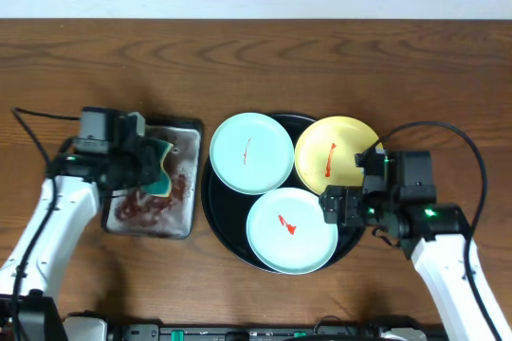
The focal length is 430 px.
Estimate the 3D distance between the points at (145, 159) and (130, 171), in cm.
4.2
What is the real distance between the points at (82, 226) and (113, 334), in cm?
25.0
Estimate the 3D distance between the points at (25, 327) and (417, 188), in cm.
51.6
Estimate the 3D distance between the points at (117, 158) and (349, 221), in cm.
39.2
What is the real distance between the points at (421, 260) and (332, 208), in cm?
20.8
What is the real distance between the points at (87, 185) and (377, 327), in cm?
50.0
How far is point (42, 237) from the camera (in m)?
0.48
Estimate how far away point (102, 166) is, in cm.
58.3
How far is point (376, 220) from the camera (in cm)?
67.6
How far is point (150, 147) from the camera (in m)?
0.73
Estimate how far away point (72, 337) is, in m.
0.56
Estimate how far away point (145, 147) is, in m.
0.74
